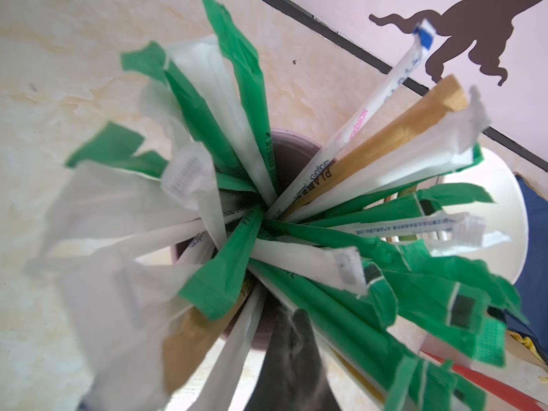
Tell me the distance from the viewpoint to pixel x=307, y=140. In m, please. It's 0.131 metres away.
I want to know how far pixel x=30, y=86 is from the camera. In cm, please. The depth is 22.4 centimetres.
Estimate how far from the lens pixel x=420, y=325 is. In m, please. Around 0.077 metres.
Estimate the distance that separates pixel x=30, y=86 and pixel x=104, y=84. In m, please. They're about 0.056 metres apart.
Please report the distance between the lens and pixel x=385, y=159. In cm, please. I'd say 9.1 centimetres.
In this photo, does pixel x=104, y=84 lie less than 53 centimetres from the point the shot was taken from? Yes
